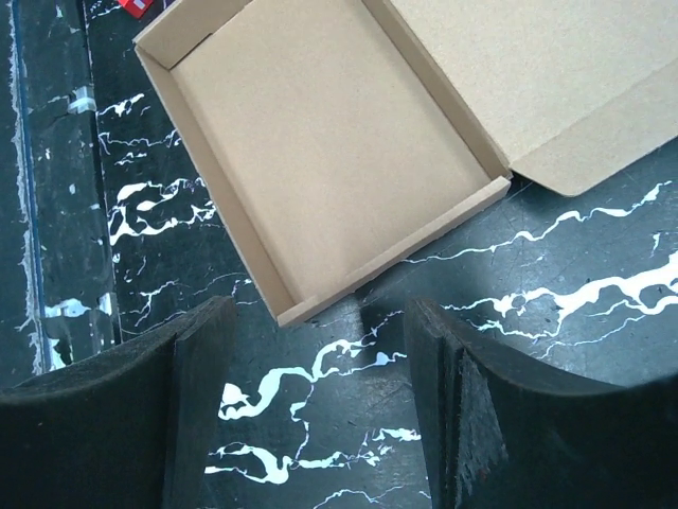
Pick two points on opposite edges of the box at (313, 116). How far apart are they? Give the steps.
Real span ~ 13.6 cm
Edge pixels: (205, 181), (425, 49)
Span in the image = sqrt((425 - 205)**2 + (181 - 49)**2) = 257 px
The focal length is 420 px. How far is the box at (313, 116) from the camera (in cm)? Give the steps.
Depth = focal length * real span / span in the image = 420 * 13.6 / 257 = 22.2 cm
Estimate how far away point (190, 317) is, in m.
0.117
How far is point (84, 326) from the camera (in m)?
0.296
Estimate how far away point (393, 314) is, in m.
0.226
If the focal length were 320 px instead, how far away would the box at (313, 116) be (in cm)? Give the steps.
Depth = focal length * real span / span in the image = 320 * 13.6 / 257 = 16.9 cm
